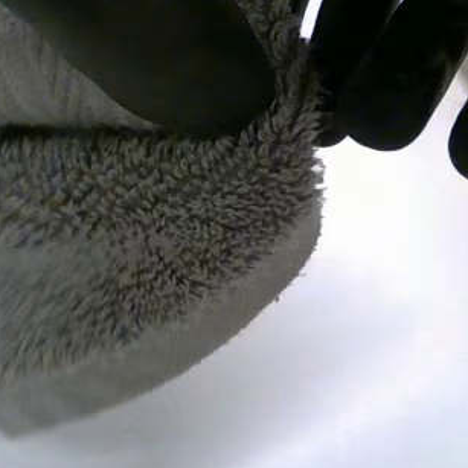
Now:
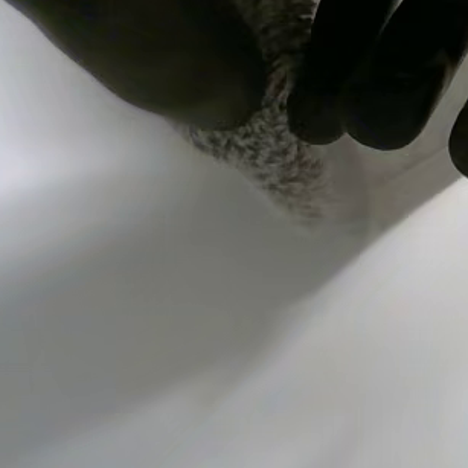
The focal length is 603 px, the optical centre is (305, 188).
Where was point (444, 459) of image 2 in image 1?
out of view
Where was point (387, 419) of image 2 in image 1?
out of view
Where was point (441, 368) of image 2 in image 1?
out of view
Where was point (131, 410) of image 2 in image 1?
out of view
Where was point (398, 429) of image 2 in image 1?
out of view
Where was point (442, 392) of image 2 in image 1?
out of view
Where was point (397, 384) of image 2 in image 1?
out of view
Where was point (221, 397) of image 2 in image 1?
out of view
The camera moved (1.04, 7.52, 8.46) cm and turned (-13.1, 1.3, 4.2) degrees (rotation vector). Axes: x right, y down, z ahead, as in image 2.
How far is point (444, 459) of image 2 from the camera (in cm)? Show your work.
In image 1: out of view, so can't triangulate
Depth by eye ≈ 27.3 cm
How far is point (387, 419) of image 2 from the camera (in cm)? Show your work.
In image 1: out of view, so can't triangulate
Depth by eye ≈ 26.2 cm
